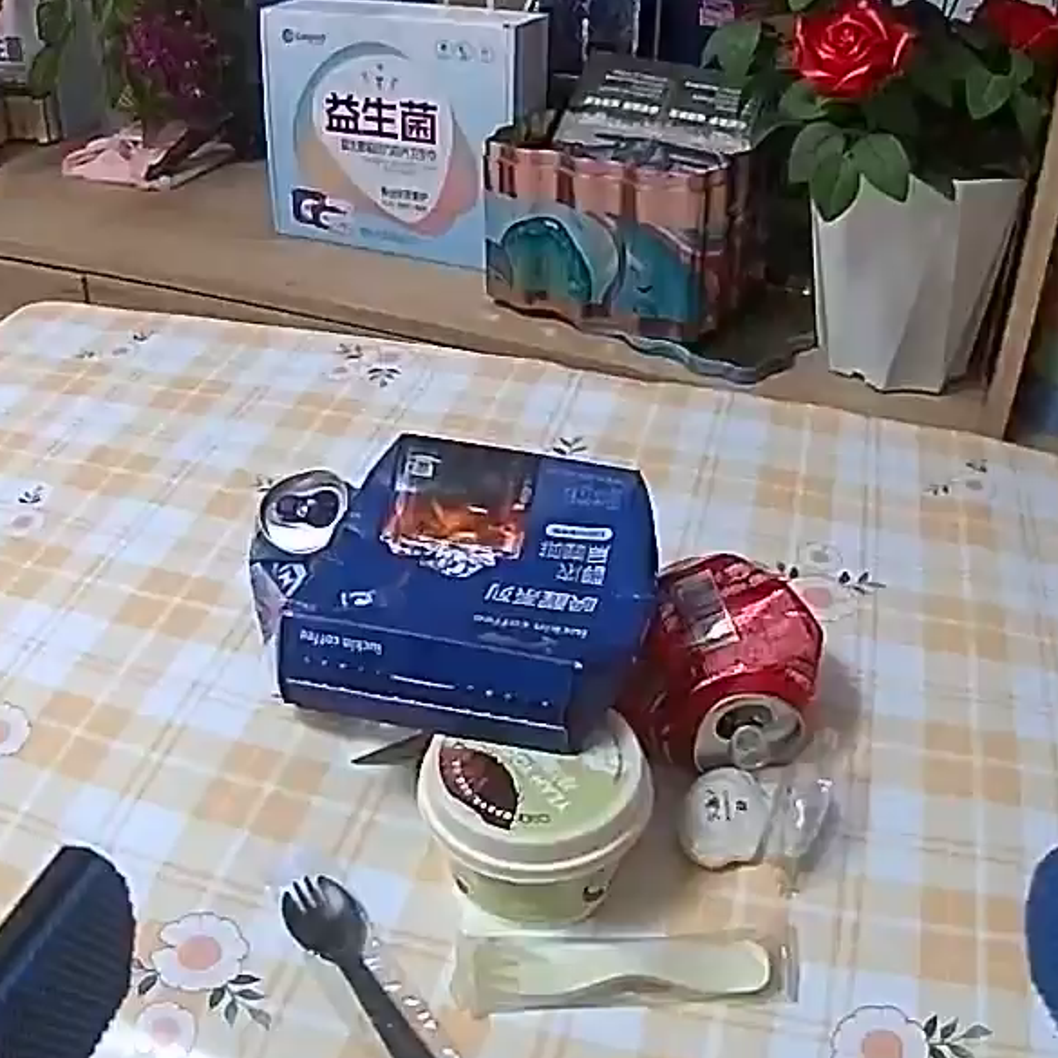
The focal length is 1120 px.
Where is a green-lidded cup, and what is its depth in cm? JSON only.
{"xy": [534, 811], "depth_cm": 39.6}
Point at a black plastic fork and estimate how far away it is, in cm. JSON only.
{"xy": [368, 1001], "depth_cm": 39.3}
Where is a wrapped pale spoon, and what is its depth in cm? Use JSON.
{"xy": [630, 973], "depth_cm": 40.6}
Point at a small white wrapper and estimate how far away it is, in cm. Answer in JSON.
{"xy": [747, 820], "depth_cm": 46.4}
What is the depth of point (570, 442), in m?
0.721
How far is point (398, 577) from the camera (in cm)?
47.5
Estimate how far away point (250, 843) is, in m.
0.451
